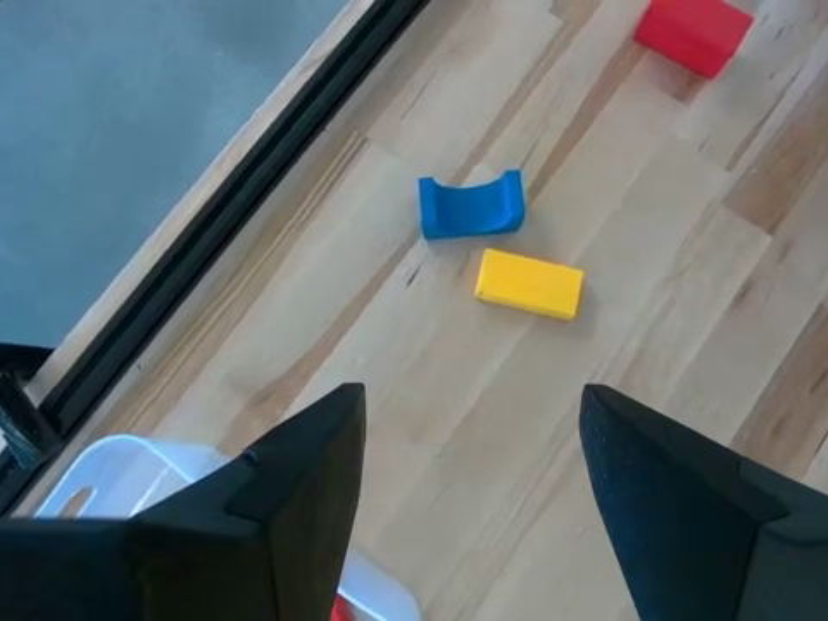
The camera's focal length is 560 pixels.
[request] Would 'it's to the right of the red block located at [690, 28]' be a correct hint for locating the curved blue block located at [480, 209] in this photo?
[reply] No
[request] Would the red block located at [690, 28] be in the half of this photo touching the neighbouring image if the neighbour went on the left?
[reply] No
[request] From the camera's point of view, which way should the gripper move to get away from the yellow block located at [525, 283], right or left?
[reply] Left
